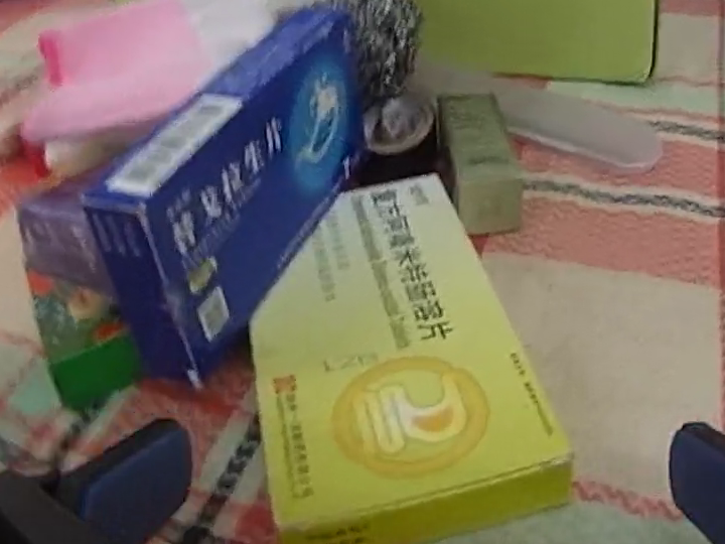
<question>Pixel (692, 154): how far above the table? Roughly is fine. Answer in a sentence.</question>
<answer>Its height is 0 mm.</answer>
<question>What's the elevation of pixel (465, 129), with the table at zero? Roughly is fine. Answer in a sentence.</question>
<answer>It's 23 mm up.</answer>
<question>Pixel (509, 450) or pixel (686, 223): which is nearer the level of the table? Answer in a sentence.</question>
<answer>It's pixel (686, 223).</answer>
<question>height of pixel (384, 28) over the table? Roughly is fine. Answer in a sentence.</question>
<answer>It's 52 mm up.</answer>
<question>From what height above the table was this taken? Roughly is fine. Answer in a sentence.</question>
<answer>The camera is at 154 mm.</answer>
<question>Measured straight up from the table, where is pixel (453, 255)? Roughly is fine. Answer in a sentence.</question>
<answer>It's 22 mm up.</answer>
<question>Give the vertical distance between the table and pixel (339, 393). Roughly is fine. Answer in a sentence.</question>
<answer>Its height is 21 mm.</answer>
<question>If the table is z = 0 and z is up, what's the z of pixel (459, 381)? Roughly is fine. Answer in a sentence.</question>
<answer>Its height is 21 mm.</answer>
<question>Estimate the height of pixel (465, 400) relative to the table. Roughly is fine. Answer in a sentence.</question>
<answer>Its height is 21 mm.</answer>
